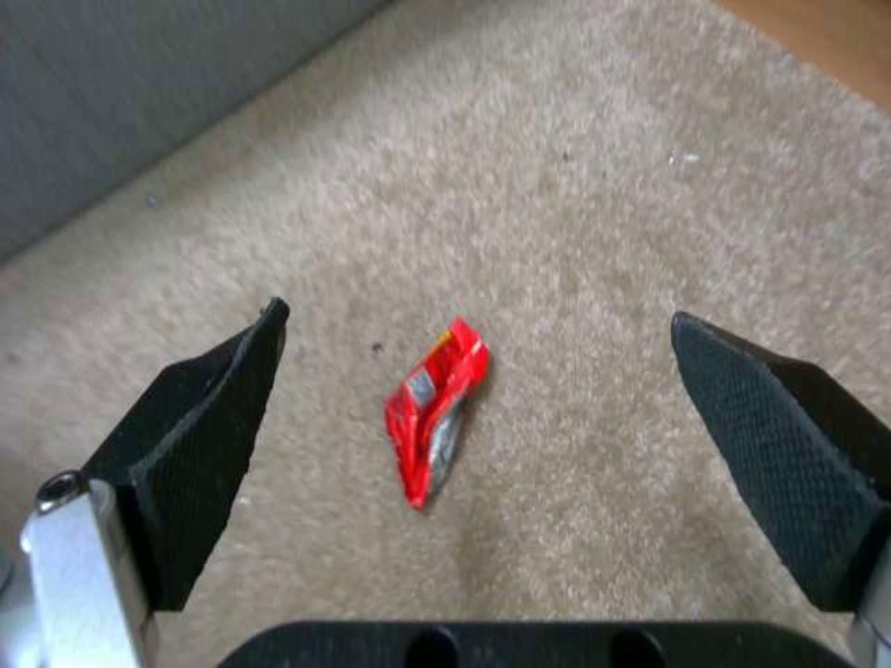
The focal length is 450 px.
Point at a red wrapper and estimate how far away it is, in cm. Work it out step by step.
Position in the image: (435, 409)
Edge pixels: (391, 394), (461, 422)
Size in pixels = √((461 - 391)² + (422 - 394)²) = 75 px
Actual size ≈ 3.9 cm
Depth = focal length · actual size / size in pixels = 450 · 3.9 / 75 = 23.4 cm
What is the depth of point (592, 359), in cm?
24.2
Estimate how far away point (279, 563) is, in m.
0.23
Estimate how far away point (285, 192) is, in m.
0.34
